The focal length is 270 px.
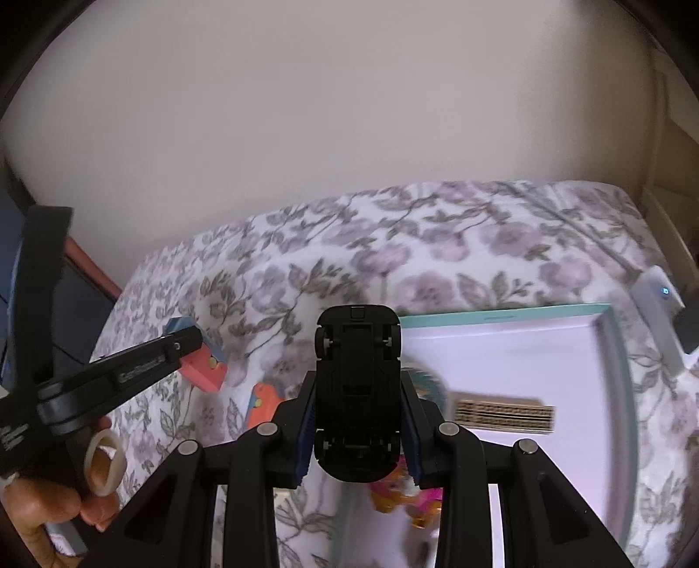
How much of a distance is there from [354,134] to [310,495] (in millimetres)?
454

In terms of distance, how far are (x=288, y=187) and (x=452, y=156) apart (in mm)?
289

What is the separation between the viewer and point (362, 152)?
1.204 ft

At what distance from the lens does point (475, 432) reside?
0.574ft

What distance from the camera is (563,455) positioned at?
0.137m

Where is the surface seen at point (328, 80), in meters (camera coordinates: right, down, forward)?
(-0.036, -0.323, 0.280)

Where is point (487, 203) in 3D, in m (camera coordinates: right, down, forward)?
(0.176, -0.138, 0.306)

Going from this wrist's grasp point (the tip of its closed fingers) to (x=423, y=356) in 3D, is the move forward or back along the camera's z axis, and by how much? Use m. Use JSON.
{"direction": "forward", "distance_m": 0.099}

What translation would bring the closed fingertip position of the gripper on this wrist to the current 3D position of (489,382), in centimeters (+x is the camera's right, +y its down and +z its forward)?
(10.9, 2.4, 6.6)

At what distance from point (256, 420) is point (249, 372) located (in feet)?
0.243

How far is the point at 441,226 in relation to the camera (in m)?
0.309

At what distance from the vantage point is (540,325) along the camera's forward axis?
197 mm

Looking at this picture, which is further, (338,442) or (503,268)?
(503,268)

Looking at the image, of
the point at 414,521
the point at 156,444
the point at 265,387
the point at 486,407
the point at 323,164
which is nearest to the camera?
the point at 414,521

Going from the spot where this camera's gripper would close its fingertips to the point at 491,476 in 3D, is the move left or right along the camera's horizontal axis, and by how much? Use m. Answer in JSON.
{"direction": "right", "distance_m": 0.041}

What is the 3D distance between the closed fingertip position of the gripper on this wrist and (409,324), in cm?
11.2

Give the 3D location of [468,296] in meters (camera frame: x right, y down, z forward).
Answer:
(0.111, -0.011, 0.247)

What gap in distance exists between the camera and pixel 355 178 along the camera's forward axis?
402 mm

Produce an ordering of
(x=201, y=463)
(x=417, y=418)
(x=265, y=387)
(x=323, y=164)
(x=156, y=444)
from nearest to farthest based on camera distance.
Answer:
(x=201, y=463), (x=417, y=418), (x=265, y=387), (x=156, y=444), (x=323, y=164)

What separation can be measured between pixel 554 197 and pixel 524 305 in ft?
0.646

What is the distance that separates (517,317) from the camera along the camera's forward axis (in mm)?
196

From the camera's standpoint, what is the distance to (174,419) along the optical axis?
287 millimetres

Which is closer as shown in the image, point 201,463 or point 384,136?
point 201,463

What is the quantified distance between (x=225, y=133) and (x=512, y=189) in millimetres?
485

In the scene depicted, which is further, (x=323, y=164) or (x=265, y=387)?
(x=323, y=164)

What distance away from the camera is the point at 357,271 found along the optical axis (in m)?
0.313

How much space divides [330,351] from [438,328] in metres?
0.142
